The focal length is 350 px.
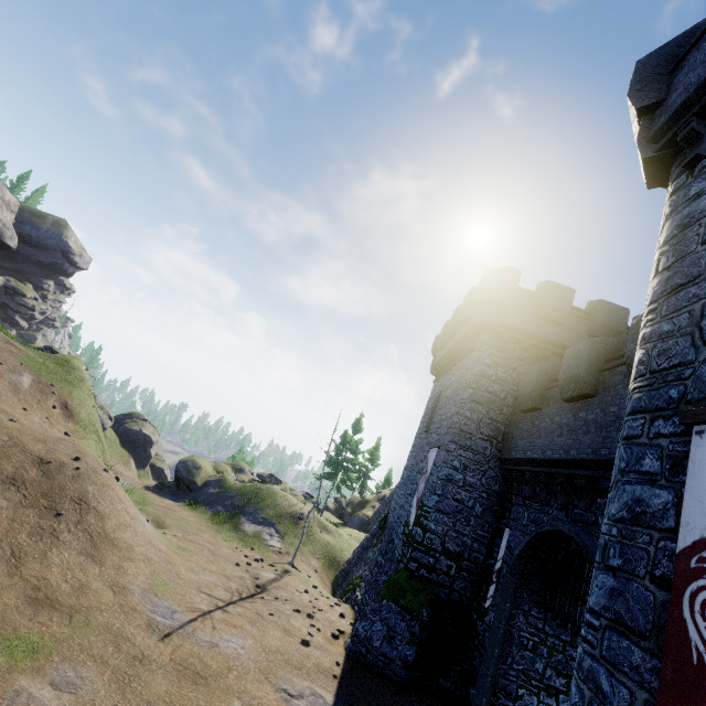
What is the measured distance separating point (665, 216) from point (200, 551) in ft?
70.0

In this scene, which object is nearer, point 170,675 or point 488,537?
point 170,675

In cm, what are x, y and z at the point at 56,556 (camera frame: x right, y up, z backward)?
(-854, -587, -1018)

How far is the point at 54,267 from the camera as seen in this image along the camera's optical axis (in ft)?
232

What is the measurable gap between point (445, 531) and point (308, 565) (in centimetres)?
1123

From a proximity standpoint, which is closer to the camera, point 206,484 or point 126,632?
point 126,632

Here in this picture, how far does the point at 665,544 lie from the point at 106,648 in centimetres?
1137

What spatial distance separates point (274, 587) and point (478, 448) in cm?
1124

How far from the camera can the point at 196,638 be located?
995 centimetres

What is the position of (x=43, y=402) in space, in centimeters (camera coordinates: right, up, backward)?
(-1612, -256, -1839)

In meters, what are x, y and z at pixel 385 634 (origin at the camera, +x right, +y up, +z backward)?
(1.16, -10.01, -12.54)

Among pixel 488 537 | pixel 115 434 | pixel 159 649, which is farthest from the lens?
pixel 115 434

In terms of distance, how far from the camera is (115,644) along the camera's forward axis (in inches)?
335

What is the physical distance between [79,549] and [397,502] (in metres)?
15.8

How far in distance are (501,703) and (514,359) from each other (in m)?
12.3

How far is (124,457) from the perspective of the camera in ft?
131

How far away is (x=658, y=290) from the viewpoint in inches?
240

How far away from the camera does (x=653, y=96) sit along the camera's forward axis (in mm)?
7637

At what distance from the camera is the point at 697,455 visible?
416 centimetres

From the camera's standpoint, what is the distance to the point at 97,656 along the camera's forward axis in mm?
7965

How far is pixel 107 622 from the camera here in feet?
29.8

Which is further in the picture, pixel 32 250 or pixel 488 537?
pixel 32 250

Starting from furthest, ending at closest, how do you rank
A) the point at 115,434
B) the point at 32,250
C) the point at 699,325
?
1. the point at 32,250
2. the point at 115,434
3. the point at 699,325
